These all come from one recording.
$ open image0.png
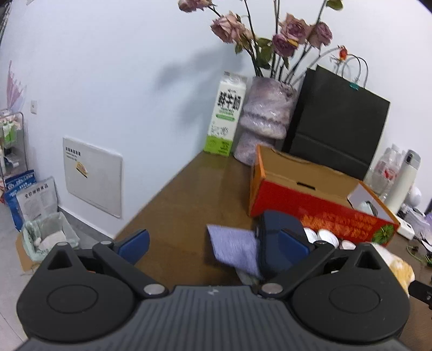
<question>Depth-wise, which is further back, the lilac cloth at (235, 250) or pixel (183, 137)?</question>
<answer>pixel (183, 137)</answer>
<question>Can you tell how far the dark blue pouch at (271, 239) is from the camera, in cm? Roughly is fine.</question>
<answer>22 centimeters</answer>
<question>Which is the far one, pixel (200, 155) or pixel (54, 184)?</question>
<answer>pixel (54, 184)</answer>
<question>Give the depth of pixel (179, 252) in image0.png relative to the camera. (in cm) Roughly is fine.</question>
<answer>22 centimeters</answer>
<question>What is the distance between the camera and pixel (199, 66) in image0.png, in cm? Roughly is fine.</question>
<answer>58 centimeters</answer>
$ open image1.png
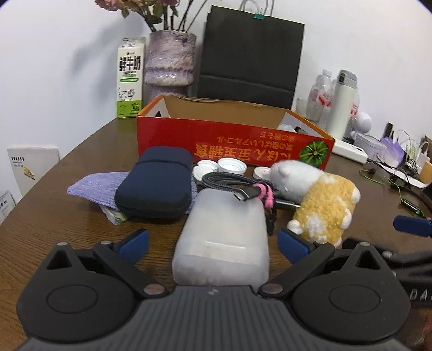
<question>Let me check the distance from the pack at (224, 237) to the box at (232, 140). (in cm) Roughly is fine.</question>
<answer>19 centimeters</answer>
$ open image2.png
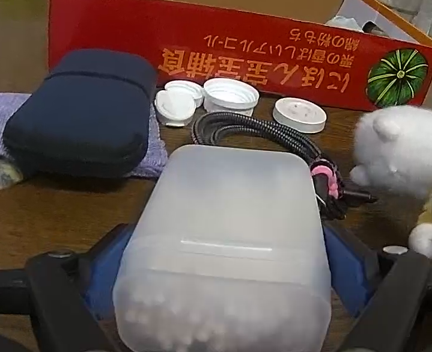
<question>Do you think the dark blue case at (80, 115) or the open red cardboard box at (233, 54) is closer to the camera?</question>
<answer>the dark blue case</answer>
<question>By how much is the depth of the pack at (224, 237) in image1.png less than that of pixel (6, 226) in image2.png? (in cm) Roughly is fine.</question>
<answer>7 centimeters</answer>
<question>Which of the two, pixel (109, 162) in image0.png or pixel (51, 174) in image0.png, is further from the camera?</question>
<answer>pixel (51, 174) in image0.png</answer>
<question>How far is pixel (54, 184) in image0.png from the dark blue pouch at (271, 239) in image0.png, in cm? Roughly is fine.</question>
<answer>131 centimeters</answer>
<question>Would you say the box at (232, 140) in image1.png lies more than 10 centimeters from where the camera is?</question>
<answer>yep</answer>
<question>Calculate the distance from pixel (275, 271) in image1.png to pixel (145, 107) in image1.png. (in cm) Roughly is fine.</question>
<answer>30 centimeters</answer>
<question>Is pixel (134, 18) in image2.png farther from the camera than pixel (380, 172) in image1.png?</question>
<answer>nope</answer>
